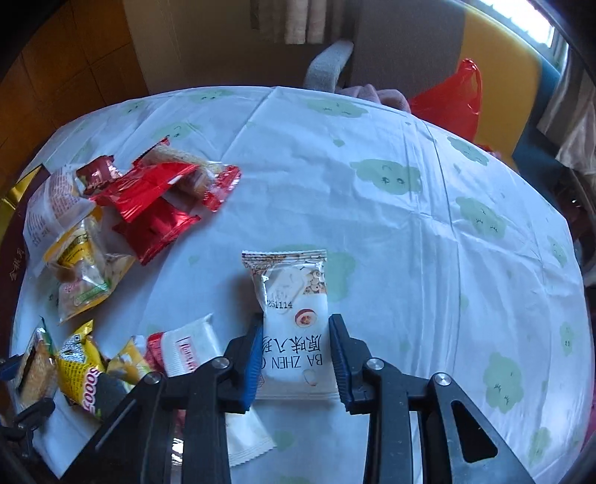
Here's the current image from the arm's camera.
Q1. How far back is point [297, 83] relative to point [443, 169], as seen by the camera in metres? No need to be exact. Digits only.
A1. 0.75

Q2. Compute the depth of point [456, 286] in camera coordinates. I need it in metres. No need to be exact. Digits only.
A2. 0.14

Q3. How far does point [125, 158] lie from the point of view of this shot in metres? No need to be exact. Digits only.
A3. 0.19

